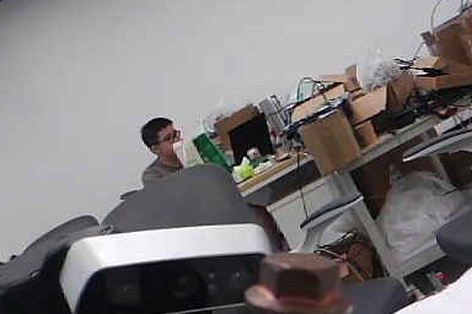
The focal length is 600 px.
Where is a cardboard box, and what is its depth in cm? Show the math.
Location: (328, 136)
Opposite edges: (319, 117), (343, 166)
Apparent size = sqrt((343 - 319)^2 + (166 - 117)^2) = 55 px
Actual size: about 21.9 cm
Distance = focal length * actual size / apparent size = 600 * 21.9 / 55 = 238.9 cm
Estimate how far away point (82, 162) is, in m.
3.677
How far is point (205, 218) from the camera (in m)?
1.879
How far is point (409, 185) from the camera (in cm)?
276.2
